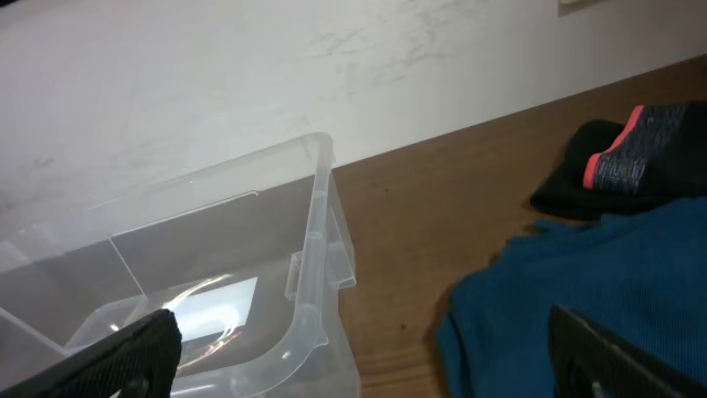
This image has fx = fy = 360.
**Question:** how far is the dark blue garment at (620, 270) off the gripper centerline, left or right? A rough figure will do.
**Answer:** right by 0.17 metres

**Question:** How far forward must the end effector still travel before its fingertips come level with the dark blue garment? A rough figure will do.
**Answer:** approx. 0.12 metres

